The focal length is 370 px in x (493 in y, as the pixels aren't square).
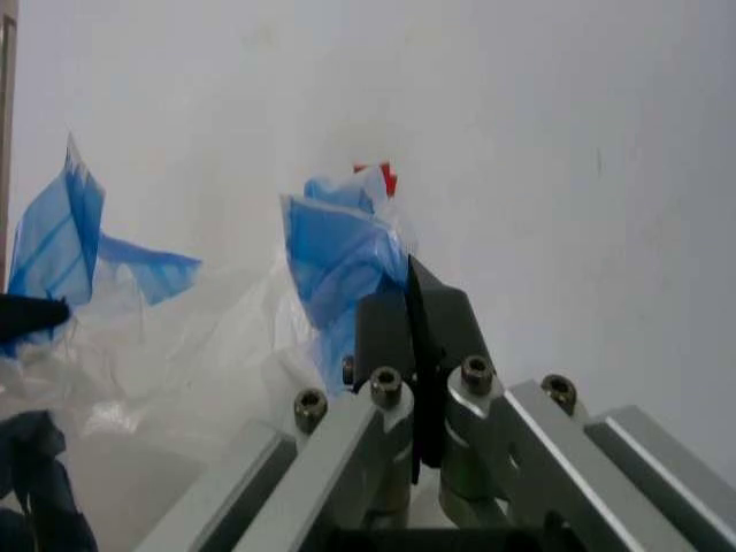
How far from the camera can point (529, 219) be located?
428mm

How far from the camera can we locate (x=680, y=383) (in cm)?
37.3

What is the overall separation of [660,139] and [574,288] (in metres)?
0.144

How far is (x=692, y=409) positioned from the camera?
0.369 meters

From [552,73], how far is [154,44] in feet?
2.096

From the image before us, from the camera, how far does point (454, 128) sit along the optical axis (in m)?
0.461

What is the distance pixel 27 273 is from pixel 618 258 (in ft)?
1.658

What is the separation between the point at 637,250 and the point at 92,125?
2.873 feet

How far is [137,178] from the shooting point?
644 millimetres

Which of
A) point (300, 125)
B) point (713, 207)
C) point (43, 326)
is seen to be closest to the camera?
point (43, 326)

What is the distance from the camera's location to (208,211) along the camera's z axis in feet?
1.930

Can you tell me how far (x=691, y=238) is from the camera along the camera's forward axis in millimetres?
375

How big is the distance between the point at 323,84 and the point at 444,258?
25.3 cm

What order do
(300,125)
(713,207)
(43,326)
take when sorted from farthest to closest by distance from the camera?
(300,125)
(713,207)
(43,326)

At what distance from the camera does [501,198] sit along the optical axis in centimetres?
43.9

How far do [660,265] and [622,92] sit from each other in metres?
0.145

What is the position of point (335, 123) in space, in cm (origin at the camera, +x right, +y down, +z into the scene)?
(-4.2, -16.2, 51.8)

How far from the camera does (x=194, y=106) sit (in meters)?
0.606

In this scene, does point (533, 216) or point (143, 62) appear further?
point (143, 62)

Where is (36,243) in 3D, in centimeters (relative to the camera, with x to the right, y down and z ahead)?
(-19.6, -1.6, 21.8)

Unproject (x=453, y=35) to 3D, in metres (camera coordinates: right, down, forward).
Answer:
(0.111, -0.229, 0.465)

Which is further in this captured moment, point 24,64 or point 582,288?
point 24,64

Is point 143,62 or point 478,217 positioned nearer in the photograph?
point 478,217
